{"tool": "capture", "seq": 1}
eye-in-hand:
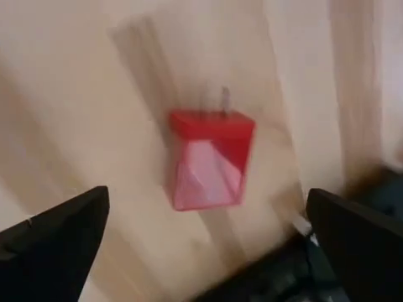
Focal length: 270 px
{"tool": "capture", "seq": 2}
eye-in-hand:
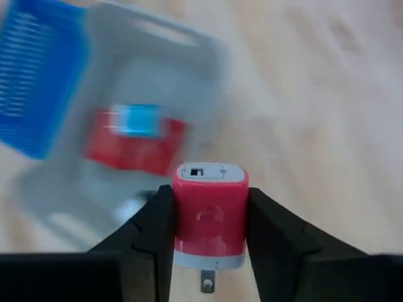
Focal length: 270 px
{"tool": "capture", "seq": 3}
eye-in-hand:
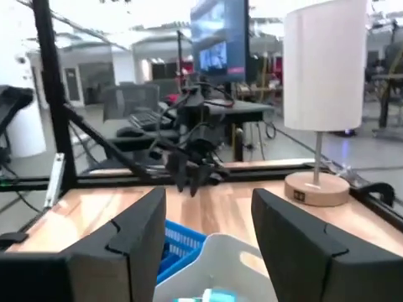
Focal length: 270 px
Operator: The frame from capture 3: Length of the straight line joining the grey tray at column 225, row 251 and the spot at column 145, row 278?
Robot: About 31.7 cm apart.
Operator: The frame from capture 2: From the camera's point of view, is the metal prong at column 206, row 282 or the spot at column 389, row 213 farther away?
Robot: Probably the spot at column 389, row 213.
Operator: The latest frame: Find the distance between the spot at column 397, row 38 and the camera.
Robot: About 477.3 cm from the camera.
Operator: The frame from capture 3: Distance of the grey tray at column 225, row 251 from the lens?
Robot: The grey tray at column 225, row 251 sits about 37.0 cm away.
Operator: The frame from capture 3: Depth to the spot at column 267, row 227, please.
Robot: The camera is 9.2 cm from the spot at column 267, row 227.
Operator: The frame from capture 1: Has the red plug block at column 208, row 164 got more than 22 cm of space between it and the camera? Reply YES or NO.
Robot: NO
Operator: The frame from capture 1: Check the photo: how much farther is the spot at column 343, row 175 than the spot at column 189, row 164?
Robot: About 10.3 cm further away.
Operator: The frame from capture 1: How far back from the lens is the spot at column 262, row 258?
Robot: Estimated at 25.4 cm.
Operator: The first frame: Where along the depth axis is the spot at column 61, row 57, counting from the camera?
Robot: Around 12.9 cm.
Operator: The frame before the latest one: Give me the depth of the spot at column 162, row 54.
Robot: 27.2 cm from the camera.
